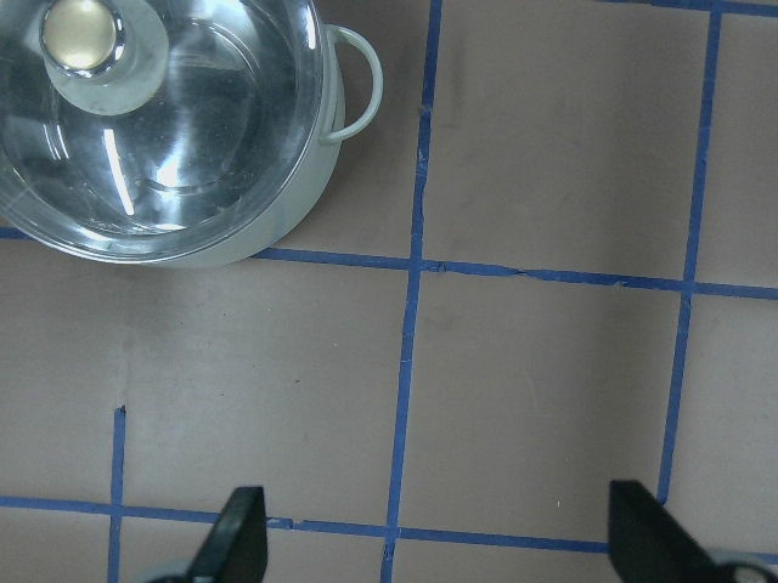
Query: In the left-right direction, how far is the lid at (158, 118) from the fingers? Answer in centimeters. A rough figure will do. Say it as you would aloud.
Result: Left: sixteen centimetres.
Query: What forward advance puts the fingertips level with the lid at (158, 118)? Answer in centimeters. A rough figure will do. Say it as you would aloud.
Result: Twenty centimetres.
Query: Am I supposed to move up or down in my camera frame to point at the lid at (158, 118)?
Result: Up.
